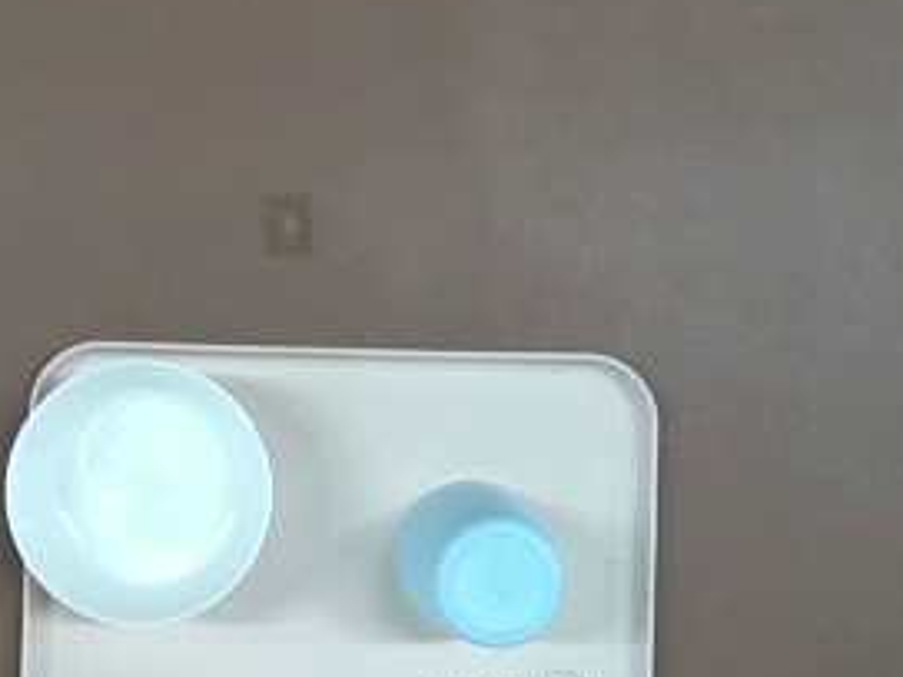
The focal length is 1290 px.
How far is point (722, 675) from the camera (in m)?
0.63
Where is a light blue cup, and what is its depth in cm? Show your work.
Location: (476, 565)
Opposite edges: (430, 618), (533, 514)
Size in the image = √((533 - 430)² + (618 - 514)²) = 146 px
True size ≈ 6.3 cm
Depth = focal length · true size / size in the image = 1290 · 6.3 / 146 = 55.7 cm
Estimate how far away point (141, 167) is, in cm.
63.6
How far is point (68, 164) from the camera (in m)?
0.64
